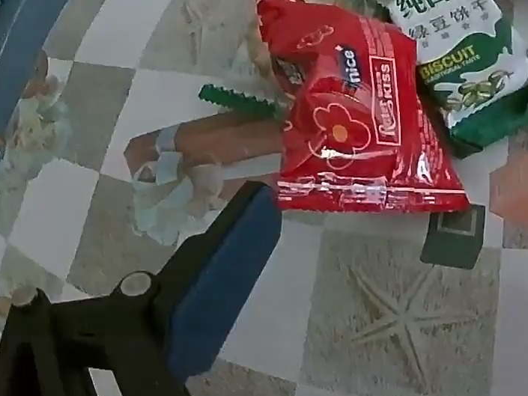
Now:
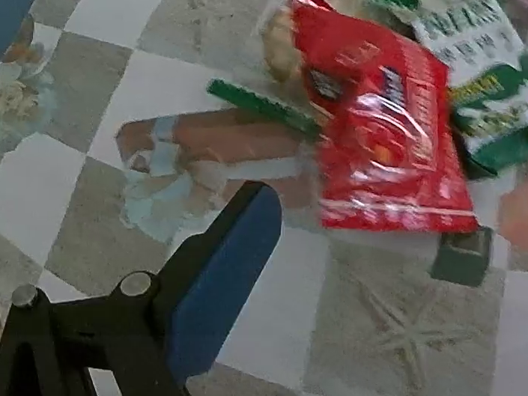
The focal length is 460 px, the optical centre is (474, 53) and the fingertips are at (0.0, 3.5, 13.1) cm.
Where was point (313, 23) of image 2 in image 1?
[275, 14]
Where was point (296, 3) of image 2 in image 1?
out of view
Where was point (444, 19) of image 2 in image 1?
out of view
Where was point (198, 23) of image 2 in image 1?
[193, 36]
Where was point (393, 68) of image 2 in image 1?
[352, 48]
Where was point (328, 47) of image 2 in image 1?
[289, 35]
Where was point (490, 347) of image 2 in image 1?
[489, 332]
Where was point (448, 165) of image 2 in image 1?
[424, 142]
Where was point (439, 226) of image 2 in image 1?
[419, 206]
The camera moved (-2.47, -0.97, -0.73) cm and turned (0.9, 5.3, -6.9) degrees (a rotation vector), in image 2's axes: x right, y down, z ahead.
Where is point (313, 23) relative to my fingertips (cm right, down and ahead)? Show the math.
Match in image 1: (275, 14)
Lens distortion: too large to triangulate
Depth ≈ 15.0 cm
Right of the camera ≈ -5.5 cm
Down from the camera ≈ -1.0 cm
From the fingertips = (right, down, depth) − fingertips = (-5.5, -1.0, 15.0) − (0.0, 3.5, 13.1) = (-5.5, -4.5, 1.9) cm
Between the fingers? no
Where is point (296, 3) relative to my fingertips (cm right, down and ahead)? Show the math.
Match in image 1: out of view, so can't triangulate
Depth ≈ 15.3 cm
Right of the camera ≈ -6.3 cm
Down from the camera ≈ -1.8 cm
From the fingertips = (right, down, depth) − fingertips = (-6.3, -1.8, 15.3) − (0.0, 3.5, 13.1) = (-6.3, -5.3, 2.2) cm
Between the fingers? no
